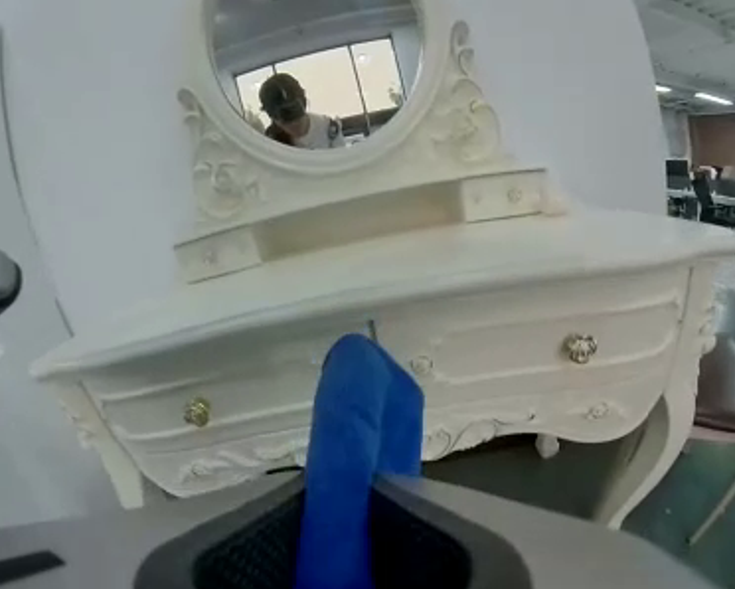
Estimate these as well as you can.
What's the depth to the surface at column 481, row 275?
approx. 9.9 inches
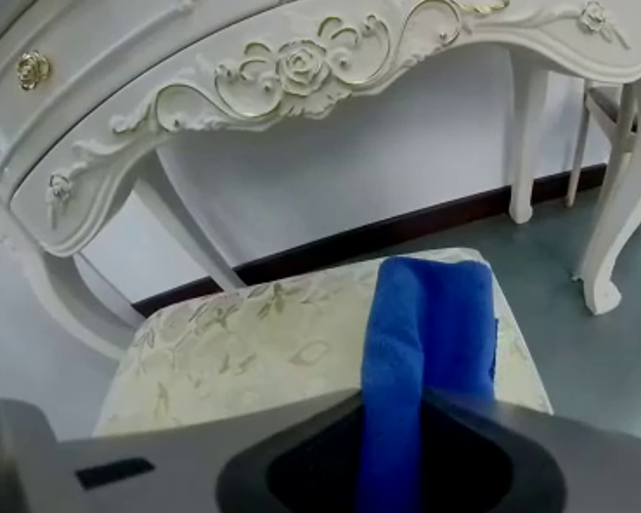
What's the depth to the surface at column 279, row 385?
approx. 5.6 inches
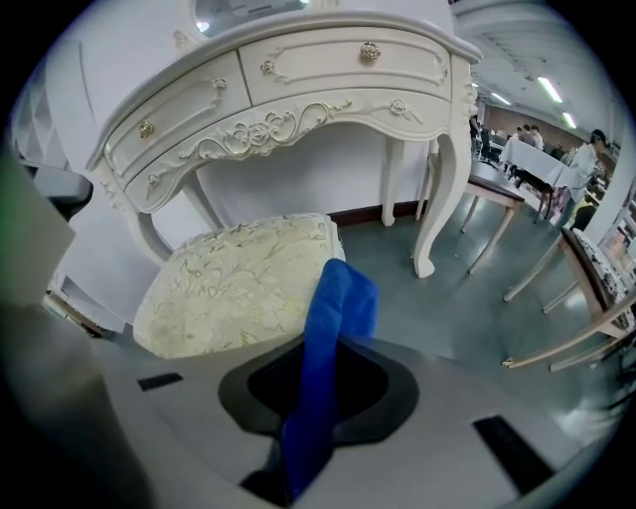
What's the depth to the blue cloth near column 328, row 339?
approx. 3.7 inches
